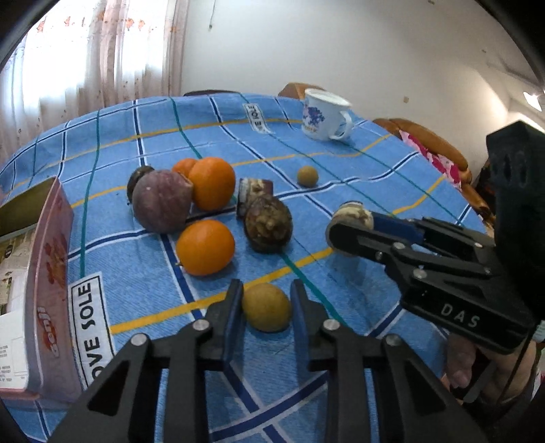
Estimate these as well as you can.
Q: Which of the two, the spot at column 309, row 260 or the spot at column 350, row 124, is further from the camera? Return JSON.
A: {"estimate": "spot at column 350, row 124"}
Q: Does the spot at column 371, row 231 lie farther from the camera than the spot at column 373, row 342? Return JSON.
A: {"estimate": true}
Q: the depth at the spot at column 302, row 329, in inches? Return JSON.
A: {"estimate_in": 3.1}
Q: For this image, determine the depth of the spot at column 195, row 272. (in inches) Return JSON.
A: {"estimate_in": 4.9}
